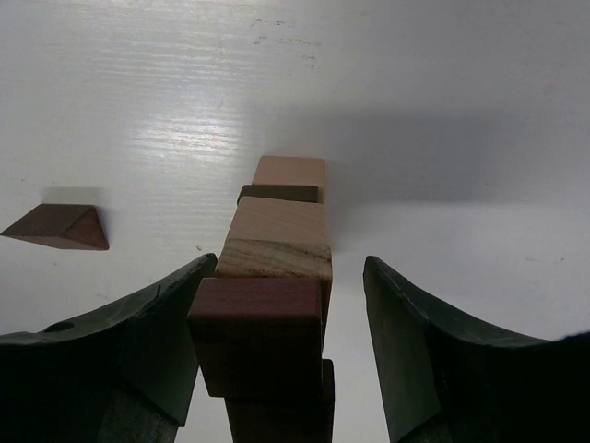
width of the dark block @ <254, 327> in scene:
0.029m.
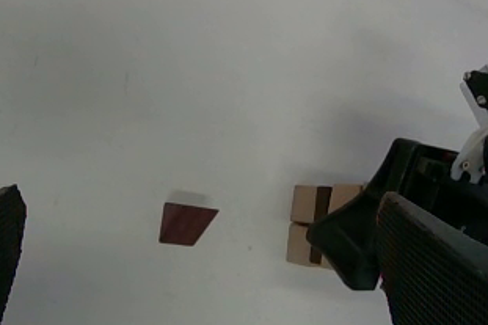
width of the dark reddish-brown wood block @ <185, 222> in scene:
0.033m.
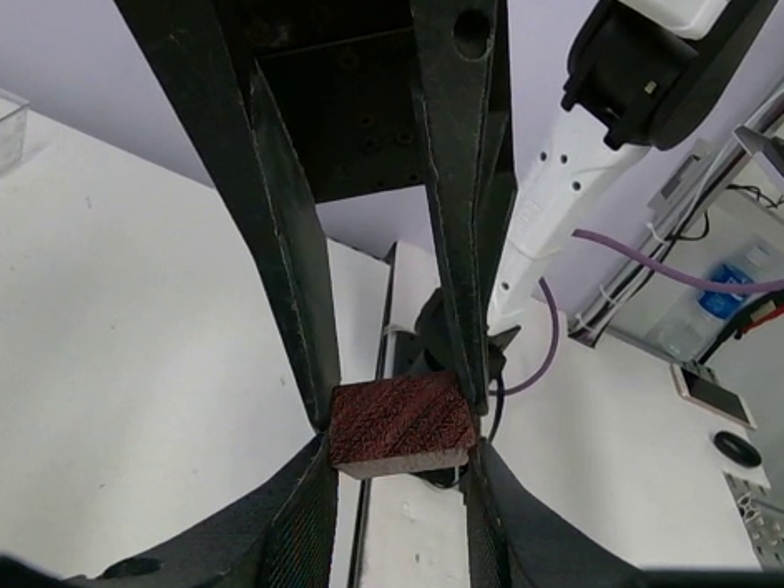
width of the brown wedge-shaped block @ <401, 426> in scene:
0.030m.
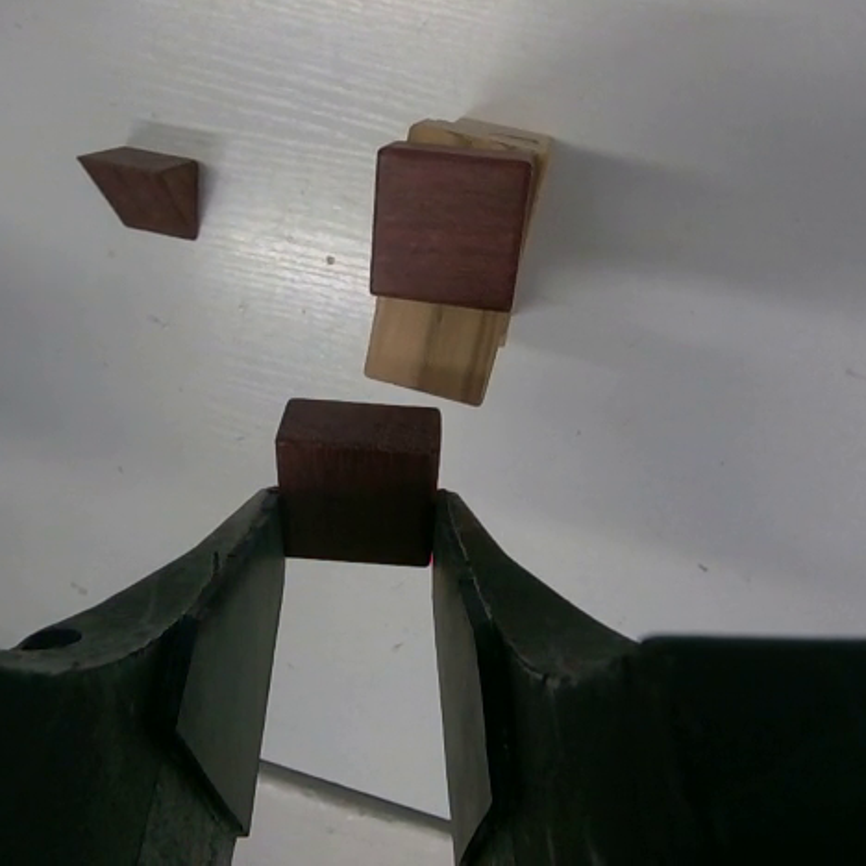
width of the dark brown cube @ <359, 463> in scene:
0.030m.
